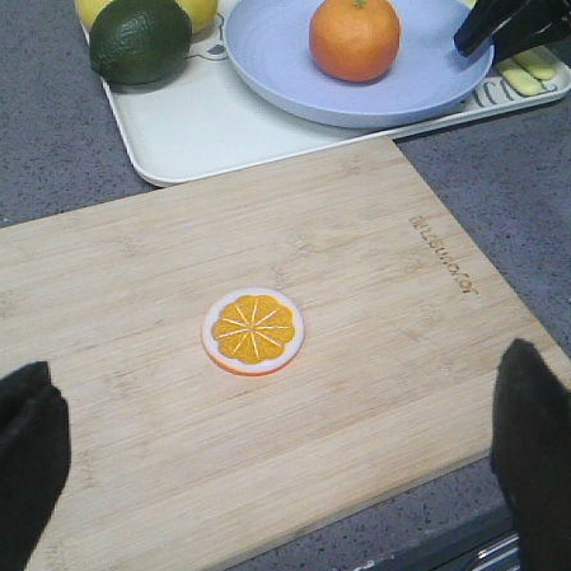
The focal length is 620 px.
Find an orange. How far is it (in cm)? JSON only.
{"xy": [354, 32], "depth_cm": 48.1}
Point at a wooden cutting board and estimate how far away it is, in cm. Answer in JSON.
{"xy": [204, 464], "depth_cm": 30.3}
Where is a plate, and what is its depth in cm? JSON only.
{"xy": [430, 76], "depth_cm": 53.7}
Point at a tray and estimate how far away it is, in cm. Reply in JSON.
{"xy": [201, 126], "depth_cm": 48.8}
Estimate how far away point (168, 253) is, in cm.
38.7
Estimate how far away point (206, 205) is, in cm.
41.5
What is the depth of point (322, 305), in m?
0.37
